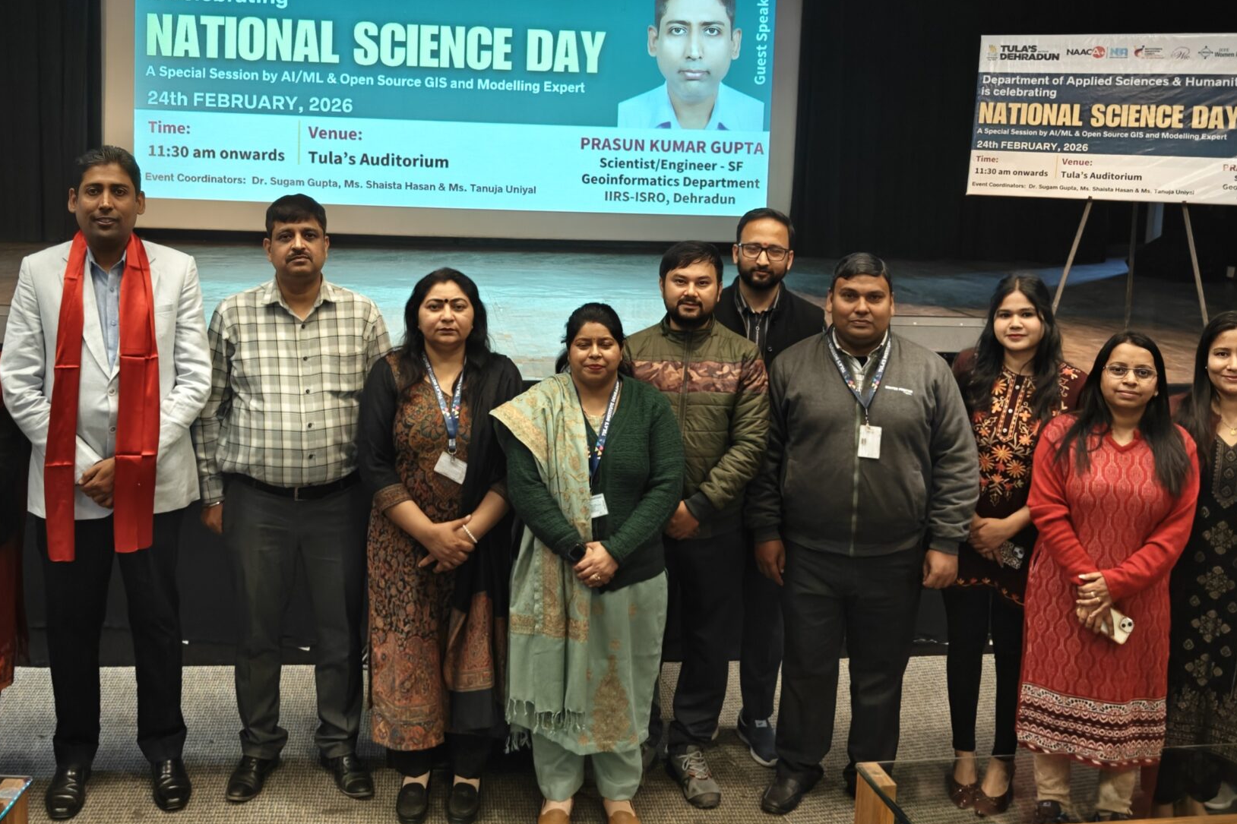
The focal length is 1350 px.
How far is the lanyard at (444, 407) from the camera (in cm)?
377.1
